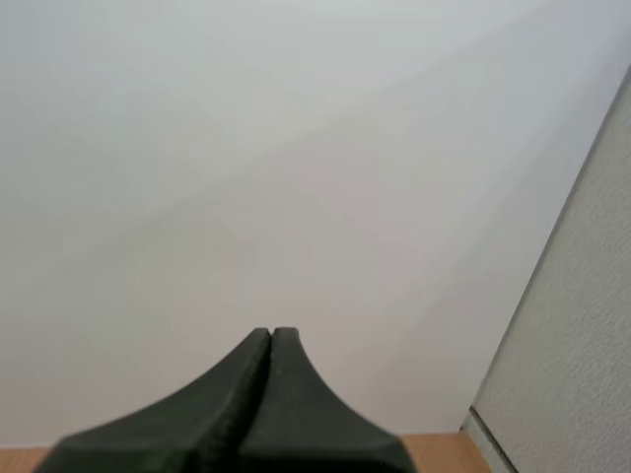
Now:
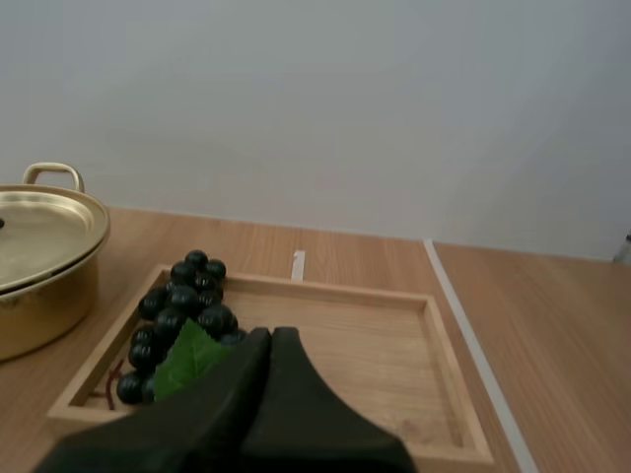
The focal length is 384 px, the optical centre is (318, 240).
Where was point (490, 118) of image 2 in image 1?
[341, 342]
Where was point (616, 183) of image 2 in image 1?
[454, 377]
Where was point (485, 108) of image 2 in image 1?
[336, 335]
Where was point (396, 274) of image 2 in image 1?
out of view
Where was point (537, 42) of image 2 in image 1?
[376, 286]
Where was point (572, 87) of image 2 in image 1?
[409, 315]
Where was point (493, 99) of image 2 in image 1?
[342, 328]
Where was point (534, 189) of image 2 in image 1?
[387, 389]
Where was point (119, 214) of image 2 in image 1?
out of view
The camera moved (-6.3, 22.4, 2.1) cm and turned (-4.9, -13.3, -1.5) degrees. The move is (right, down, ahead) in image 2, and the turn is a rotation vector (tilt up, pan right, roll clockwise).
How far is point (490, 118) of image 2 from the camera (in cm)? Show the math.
Same point in image 1: (341, 342)
Lens distortion: small
Without the rotation = (341, 342) rotated by (4.9, 13.3, 1.5) degrees = (430, 313)
Disparity in y = 313 - 118 = 195 px
Pixels from centre = 313 - 240 = 73 px
Depth = (focal length × move down - pixels from centre × move ahead) / disparity = (384 × 22.4 - 73 × 2.1) / 195 = (8601.6 - 153.3) / 195 = 8448.3 / 195 = 43.3 cm
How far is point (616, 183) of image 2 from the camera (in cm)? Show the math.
Same point in image 1: (454, 377)
Lens distortion: small
Without the rotation = (454, 377) rotated by (4.9, 13.3, 1.5) degrees = (556, 360)
Disparity in y = 360 - 183 = 177 px
Pixels from centre = 360 - 240 = 120 px
Depth = (focal length × move down - pixels from centre × move ahead) / disparity = (384 × 22.4 - 120 × 2.1) / 177 = (8601.6 - 252) / 177 = 8349.6 / 177 = 47.2 cm
